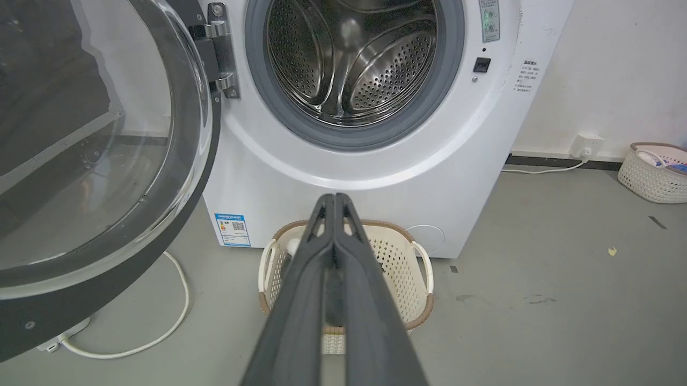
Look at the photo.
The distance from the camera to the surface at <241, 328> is 53.3 cm.
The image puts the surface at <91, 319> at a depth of 53.5 cm.
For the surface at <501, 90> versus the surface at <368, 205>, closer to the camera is the surface at <501, 90>.
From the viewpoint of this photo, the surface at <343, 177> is 53.9 cm away.
